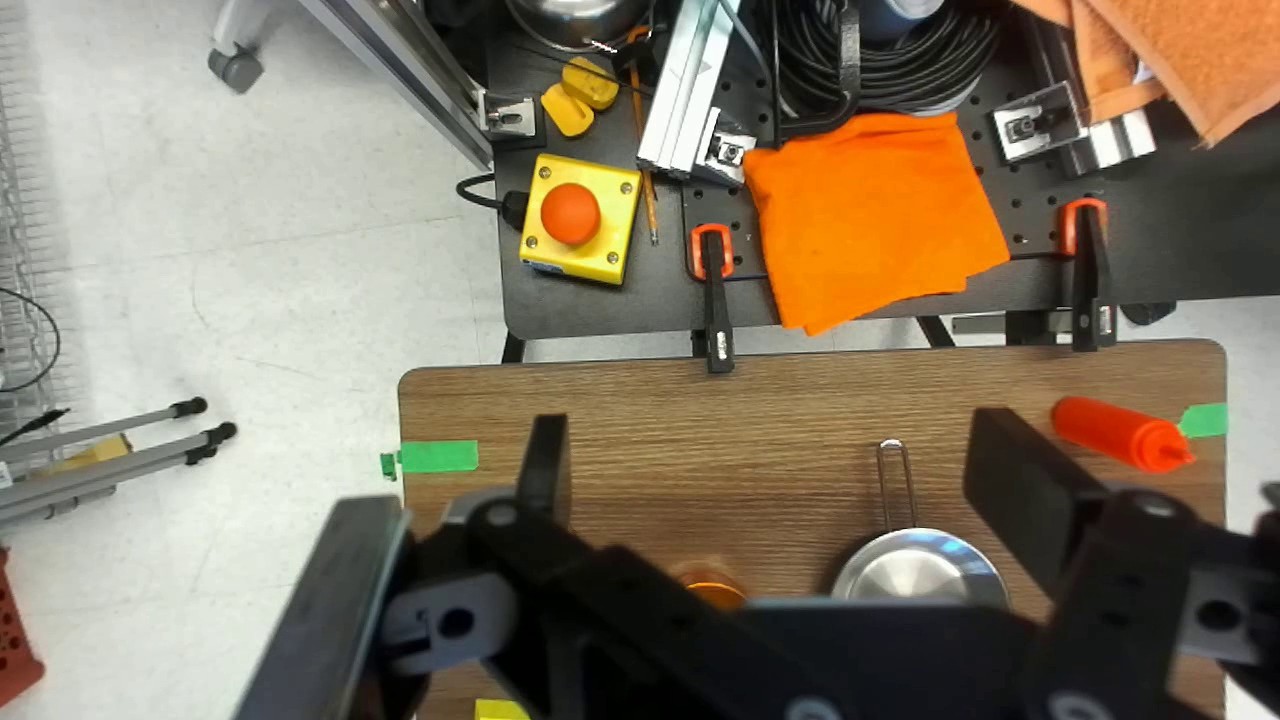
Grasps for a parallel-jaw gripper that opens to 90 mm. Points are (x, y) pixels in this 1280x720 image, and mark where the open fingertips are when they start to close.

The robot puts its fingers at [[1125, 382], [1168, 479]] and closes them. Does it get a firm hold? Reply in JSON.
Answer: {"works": true}

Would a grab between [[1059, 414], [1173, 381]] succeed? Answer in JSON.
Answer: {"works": false, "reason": "slips"}

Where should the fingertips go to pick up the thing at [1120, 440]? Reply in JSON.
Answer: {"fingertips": [[1112, 475], [1142, 398]]}

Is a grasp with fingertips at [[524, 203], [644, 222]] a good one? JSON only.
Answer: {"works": true}

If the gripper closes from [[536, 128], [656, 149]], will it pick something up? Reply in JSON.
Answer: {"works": false, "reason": "misses"}

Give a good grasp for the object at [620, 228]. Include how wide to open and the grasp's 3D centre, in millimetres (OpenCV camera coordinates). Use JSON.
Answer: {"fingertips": [[520, 208], [645, 234]], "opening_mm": 90, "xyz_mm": [-39, -97, 514]}

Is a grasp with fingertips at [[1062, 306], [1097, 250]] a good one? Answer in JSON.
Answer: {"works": false, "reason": "too_narrow"}

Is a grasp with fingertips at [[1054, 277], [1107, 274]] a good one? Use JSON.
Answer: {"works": true}

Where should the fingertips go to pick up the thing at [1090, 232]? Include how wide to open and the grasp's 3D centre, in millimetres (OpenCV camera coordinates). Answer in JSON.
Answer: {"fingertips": [[1044, 278], [1114, 266]], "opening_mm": 52, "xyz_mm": [316, -62, 525]}

